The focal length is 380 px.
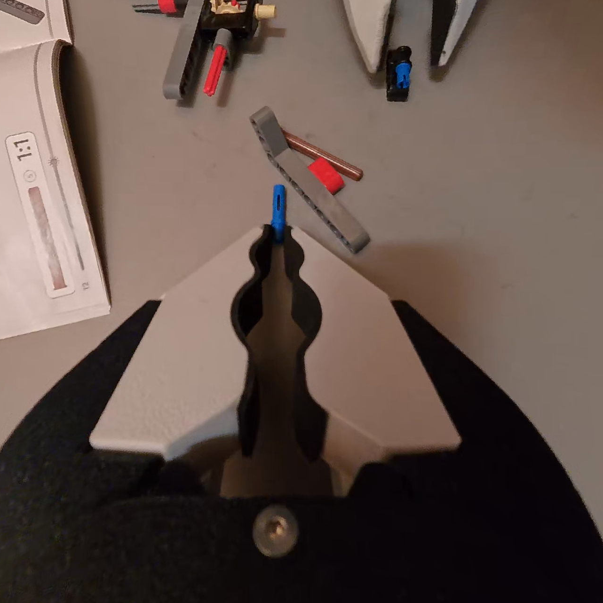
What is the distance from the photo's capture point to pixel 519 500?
0.06m

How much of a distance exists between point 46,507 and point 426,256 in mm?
139

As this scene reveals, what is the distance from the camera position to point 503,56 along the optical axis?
0.17 meters

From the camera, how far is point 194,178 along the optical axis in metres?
0.15

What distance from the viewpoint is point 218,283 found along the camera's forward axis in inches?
3.99

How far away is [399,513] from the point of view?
2.19 inches

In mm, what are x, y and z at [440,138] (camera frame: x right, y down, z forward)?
(59, -71, 161)

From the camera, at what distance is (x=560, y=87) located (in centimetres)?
16.7

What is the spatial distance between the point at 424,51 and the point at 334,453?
17.8 cm

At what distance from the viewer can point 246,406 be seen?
7.3 cm

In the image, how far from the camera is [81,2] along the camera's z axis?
0.542ft

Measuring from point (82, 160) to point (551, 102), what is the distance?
0.21 metres

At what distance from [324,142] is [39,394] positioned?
150 mm

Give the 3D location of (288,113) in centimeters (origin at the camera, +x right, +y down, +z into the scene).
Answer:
(-0.7, -8.4, 16.0)

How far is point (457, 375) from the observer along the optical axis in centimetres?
8.1

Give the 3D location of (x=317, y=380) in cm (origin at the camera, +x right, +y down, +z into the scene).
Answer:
(0.3, 1.5, 7.8)

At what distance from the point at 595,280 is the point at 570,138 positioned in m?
0.06
